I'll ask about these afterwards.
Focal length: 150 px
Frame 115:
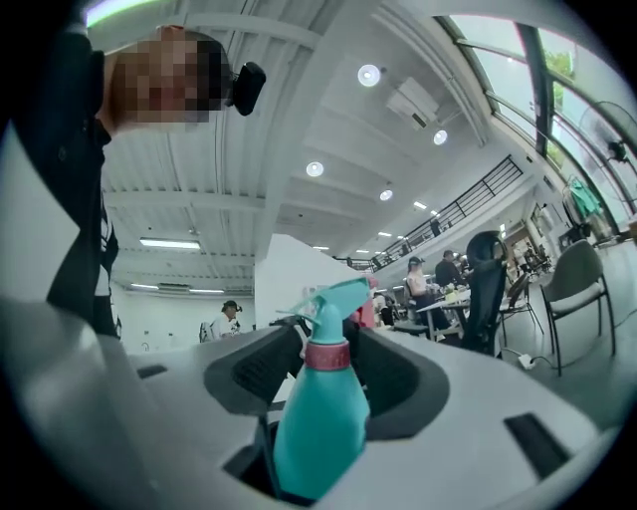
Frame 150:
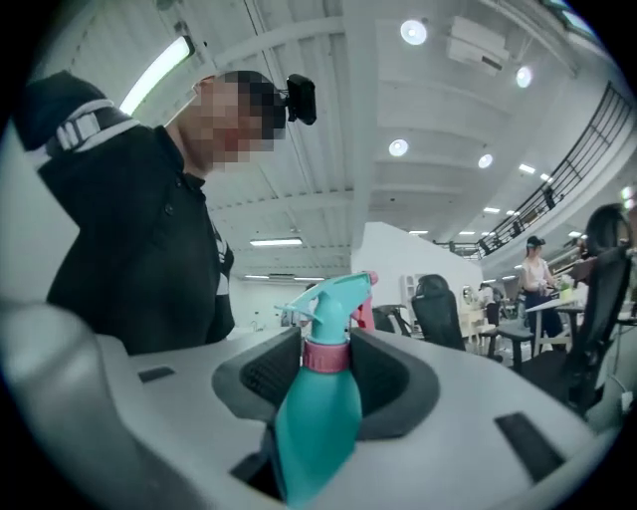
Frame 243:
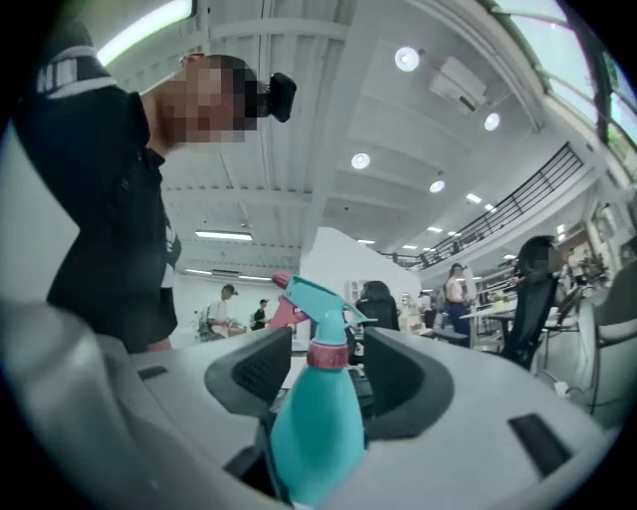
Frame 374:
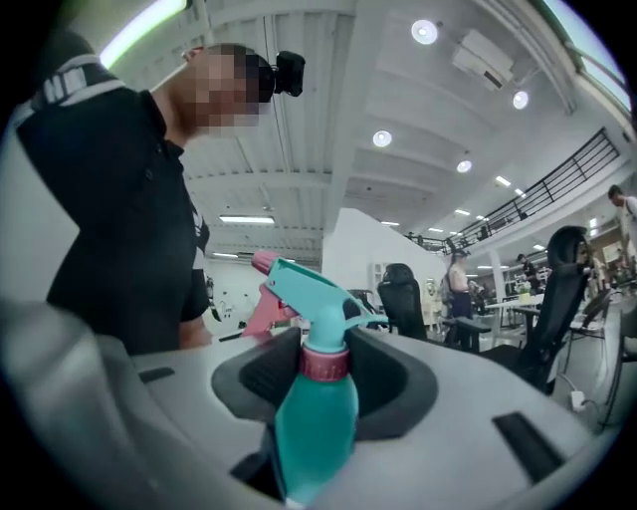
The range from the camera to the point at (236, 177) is 193 cm.
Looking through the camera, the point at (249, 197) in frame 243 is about 195 cm away.
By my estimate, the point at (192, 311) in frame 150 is 22 cm from the camera.
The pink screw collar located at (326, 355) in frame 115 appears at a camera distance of 9 cm.
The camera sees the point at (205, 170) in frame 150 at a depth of 27 cm.
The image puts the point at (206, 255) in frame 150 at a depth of 29 cm.
